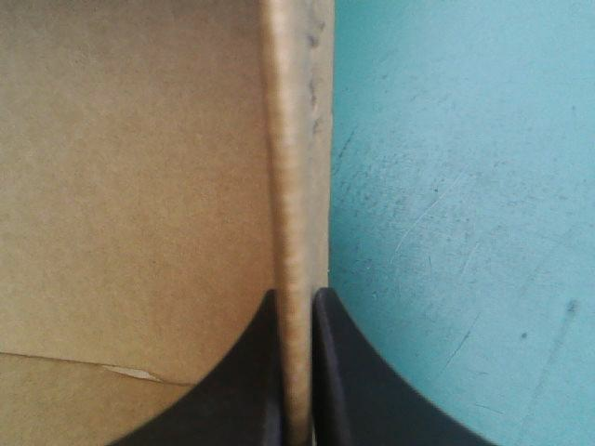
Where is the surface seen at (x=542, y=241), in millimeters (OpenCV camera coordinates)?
(176, 28, 331)

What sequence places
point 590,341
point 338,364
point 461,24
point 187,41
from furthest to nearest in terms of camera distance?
point 461,24
point 590,341
point 187,41
point 338,364

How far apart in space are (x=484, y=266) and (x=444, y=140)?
10.0 centimetres

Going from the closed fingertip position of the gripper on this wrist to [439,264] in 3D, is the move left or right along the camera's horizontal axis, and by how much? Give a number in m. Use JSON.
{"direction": "right", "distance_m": 0.105}

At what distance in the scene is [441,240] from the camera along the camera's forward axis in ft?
1.131

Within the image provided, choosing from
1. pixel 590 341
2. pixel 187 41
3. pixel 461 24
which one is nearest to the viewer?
pixel 187 41

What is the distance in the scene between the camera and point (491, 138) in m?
0.354

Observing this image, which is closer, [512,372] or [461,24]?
[512,372]

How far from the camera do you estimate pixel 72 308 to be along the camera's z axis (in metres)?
0.188

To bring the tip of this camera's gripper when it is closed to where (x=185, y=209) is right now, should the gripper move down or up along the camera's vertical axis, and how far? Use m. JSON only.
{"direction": "up", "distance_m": 0.029}

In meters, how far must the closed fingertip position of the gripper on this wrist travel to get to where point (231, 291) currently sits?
0.060

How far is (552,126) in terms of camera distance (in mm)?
347

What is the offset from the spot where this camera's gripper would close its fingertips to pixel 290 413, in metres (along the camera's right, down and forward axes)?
(-0.002, 0.007, -0.038)

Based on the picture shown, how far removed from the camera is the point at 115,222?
0.577 feet

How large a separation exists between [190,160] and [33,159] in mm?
61

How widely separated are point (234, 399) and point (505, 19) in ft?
1.286

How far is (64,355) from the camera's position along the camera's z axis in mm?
195

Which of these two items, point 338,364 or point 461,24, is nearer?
point 338,364

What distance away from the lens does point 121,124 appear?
0.542 ft

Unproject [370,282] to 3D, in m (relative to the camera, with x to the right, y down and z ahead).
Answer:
(0.056, 0.061, 0.348)

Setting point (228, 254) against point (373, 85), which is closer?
point (228, 254)

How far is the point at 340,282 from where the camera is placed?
1.156 ft

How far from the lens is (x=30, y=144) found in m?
0.173

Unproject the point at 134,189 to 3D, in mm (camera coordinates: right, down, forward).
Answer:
(-60, -5, 171)

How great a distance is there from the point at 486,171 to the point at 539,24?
0.128m

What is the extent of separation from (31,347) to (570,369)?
0.321m
